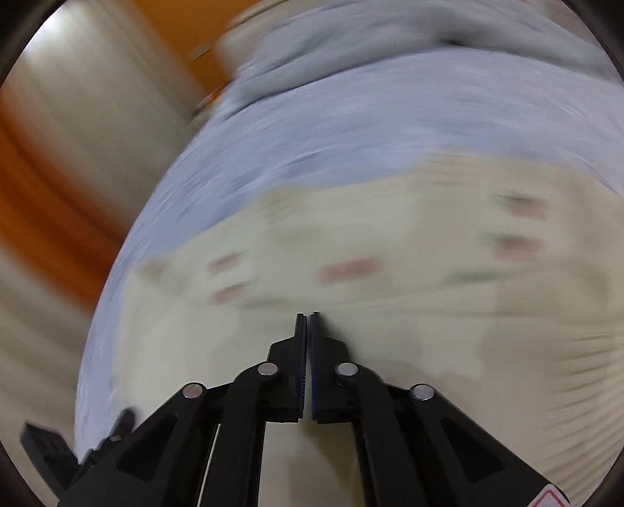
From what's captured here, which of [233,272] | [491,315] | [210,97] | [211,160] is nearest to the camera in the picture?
[491,315]

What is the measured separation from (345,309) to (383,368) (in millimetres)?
44

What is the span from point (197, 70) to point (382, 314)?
7.111 ft

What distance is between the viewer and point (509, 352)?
0.286 ft

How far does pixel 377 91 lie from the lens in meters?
0.310

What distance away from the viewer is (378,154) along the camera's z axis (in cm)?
22.1

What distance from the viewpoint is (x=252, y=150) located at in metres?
0.373

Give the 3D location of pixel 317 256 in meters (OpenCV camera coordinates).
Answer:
(0.003, -0.004, 0.177)

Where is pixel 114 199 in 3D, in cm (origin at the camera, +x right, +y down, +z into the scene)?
(-101.3, -32.0, 89.0)

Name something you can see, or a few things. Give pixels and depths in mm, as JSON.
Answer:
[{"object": "sweater", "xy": [390, 242], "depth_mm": 156}]

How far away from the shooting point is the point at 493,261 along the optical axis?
11.6 centimetres

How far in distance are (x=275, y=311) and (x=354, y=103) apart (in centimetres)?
32.8

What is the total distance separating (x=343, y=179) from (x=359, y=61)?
491mm

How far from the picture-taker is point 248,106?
621 mm

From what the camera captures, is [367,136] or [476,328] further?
[367,136]

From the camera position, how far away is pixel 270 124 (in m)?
0.412

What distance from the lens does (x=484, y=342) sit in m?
0.098

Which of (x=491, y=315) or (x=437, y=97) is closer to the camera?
(x=491, y=315)
